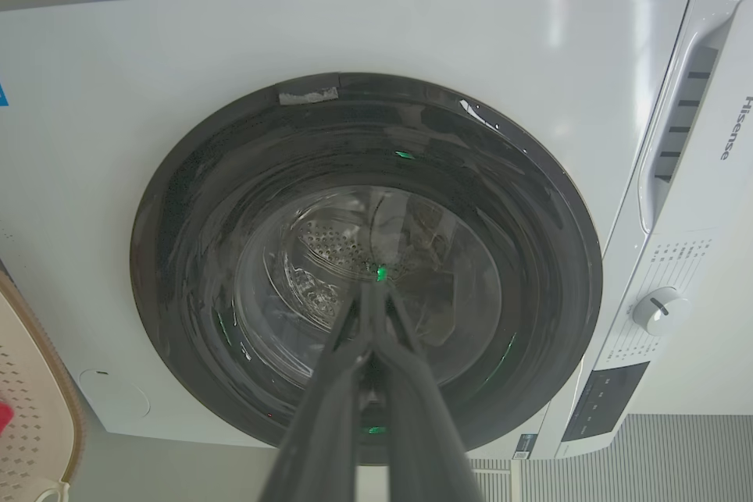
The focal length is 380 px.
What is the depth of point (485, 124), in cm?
31.2
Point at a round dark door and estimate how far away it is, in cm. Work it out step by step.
Position in the image: (194, 258)
Edges: (130, 256), (600, 264)
Size in pixels = √((600 − 130)² + (264 − 256)²) = 470 px
True size ≈ 47.7 cm
Depth = focal length × true size ÷ size in pixels = 380 × 47.7 ÷ 470 = 38.6 cm
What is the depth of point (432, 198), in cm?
37.1
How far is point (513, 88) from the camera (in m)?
0.315
